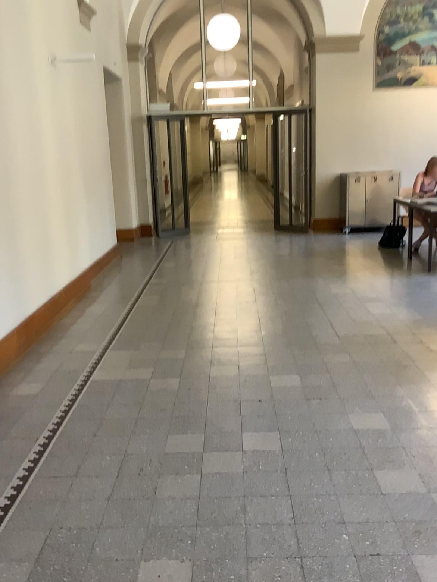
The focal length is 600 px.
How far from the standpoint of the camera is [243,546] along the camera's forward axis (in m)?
2.33

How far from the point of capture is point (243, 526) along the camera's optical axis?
245 centimetres

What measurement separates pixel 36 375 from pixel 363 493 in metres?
2.49

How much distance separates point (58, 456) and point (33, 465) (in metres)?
0.13

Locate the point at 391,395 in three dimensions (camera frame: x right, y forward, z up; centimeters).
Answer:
(105, 364, -63)

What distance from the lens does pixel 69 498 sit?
270 centimetres

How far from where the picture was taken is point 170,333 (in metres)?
4.97

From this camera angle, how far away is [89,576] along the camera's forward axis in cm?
221

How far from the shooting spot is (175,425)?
11.1 ft

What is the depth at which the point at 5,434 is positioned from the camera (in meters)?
3.34

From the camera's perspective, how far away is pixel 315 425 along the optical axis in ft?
10.9

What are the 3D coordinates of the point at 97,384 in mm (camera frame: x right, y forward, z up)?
(-810, 3999, -623)

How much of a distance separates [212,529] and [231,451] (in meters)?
0.66

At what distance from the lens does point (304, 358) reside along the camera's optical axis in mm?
4327

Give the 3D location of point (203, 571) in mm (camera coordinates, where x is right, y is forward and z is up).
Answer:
(-53, 2208, -1026)
